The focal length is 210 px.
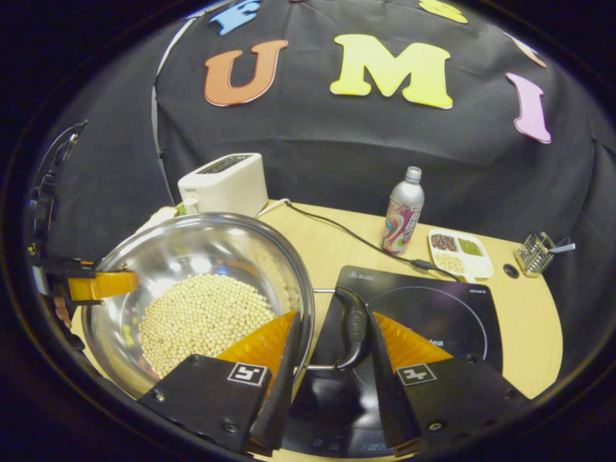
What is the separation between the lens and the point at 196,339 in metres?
0.157

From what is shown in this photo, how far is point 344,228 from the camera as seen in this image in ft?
1.600

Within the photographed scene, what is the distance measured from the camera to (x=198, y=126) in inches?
23.21

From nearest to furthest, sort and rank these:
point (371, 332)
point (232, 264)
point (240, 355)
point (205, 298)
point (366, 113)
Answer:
1. point (240, 355)
2. point (371, 332)
3. point (205, 298)
4. point (232, 264)
5. point (366, 113)

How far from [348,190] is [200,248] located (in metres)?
0.505

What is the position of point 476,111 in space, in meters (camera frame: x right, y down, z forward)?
(0.467, -0.403, 0.332)

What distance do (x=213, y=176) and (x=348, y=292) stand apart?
1.220 ft

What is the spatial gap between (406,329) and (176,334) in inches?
8.57

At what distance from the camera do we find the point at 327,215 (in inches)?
21.70

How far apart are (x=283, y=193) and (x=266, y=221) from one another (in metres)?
0.213

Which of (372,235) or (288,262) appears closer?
(288,262)

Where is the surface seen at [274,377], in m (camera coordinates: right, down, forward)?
(-0.016, 0.068, 0.063)

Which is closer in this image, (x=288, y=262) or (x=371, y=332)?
(x=371, y=332)

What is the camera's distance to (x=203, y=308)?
19.4 cm

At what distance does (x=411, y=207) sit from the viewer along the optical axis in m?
0.333

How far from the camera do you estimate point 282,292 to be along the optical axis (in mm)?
198

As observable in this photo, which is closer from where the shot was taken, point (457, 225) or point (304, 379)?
point (304, 379)

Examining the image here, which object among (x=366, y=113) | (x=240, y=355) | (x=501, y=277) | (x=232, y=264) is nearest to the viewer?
(x=240, y=355)

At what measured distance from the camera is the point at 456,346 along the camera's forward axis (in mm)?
171

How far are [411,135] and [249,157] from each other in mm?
449

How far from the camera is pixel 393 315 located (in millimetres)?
237

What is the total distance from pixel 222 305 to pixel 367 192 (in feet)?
1.814

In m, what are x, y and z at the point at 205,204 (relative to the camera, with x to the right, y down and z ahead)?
(-0.213, -0.063, 0.384)
